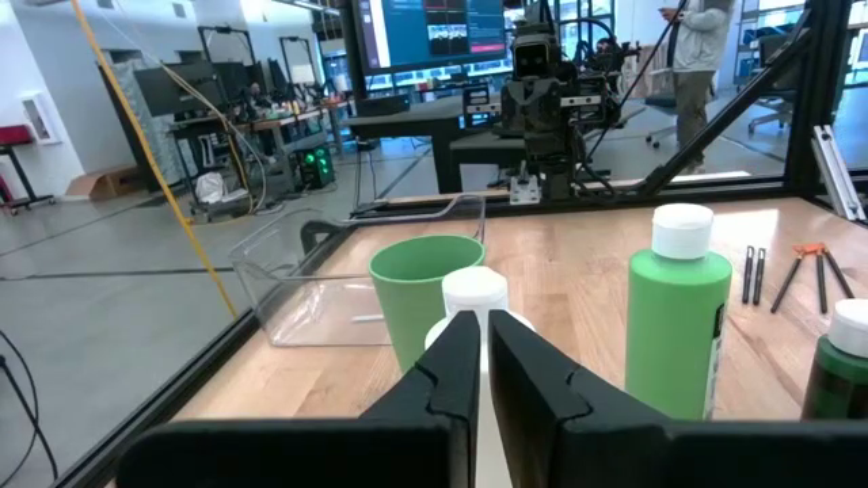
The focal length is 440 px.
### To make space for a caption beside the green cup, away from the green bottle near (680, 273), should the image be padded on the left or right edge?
left

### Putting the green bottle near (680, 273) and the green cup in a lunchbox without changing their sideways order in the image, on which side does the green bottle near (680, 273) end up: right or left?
right

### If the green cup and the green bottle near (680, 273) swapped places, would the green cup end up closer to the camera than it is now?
yes

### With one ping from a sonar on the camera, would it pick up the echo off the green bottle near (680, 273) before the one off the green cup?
yes

